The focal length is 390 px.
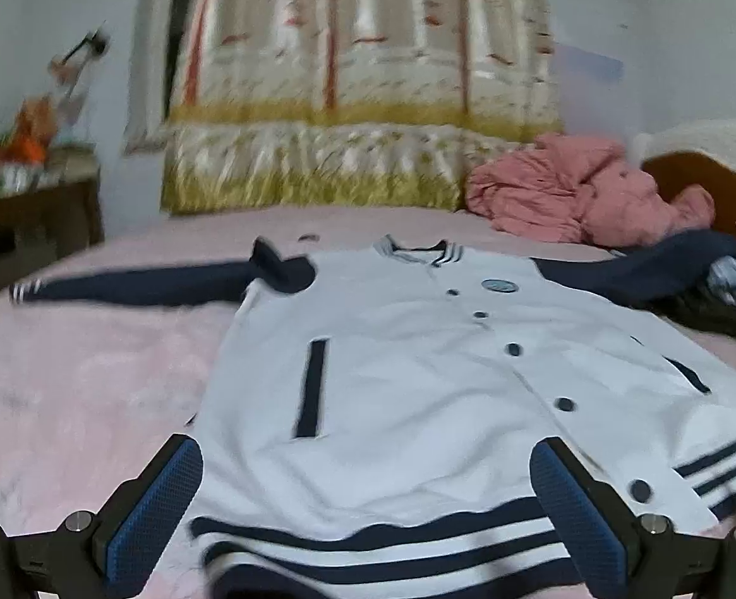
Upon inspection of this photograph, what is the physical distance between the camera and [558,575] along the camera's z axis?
135 mm

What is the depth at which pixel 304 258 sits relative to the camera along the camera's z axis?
70.4 cm

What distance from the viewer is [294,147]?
1360 mm

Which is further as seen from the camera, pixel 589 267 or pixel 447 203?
pixel 447 203

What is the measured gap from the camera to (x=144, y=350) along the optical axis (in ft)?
1.176

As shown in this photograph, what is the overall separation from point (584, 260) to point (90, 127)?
6.393 ft

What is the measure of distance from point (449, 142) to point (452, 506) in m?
1.352

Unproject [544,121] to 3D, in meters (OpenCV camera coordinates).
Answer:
(0.719, -0.736, 1.355)

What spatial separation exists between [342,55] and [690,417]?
4.927 ft

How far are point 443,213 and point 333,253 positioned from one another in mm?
724

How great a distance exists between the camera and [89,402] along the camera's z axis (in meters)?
0.263

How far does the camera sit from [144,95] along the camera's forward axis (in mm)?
1383

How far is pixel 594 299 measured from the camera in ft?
1.852

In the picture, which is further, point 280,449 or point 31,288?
point 31,288

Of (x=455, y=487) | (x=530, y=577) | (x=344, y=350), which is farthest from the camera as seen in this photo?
(x=344, y=350)

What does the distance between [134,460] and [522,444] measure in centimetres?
25.9

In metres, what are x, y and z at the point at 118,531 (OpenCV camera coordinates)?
(-0.051, 0.046, 0.057)

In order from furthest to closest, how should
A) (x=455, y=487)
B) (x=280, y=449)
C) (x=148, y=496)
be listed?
(x=280, y=449), (x=455, y=487), (x=148, y=496)

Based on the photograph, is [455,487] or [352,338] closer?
[455,487]

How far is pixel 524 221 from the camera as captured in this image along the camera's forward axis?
3.762ft

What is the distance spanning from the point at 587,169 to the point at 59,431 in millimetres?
1365

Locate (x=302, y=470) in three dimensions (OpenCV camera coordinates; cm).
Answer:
(-3.9, 10.1, 21.2)

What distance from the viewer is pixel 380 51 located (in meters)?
1.227
